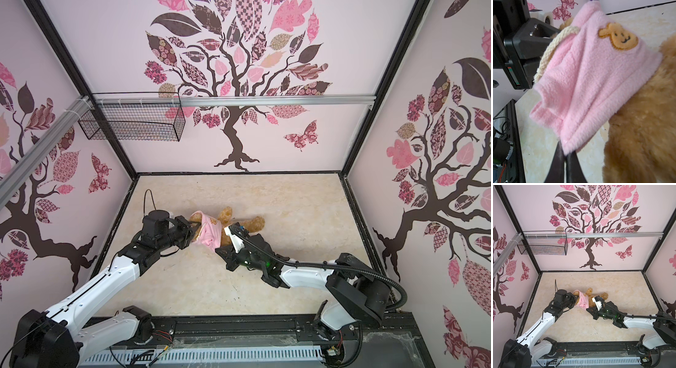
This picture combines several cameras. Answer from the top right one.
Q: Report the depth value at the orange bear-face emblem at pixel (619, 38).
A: ~8.6 centimetres
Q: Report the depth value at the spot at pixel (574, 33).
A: ~8.2 centimetres
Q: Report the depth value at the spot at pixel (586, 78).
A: ~8.2 centimetres
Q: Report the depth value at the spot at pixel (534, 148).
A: ~29.5 centimetres
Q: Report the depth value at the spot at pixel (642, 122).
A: ~9.4 centimetres
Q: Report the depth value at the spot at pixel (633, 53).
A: ~8.8 centimetres
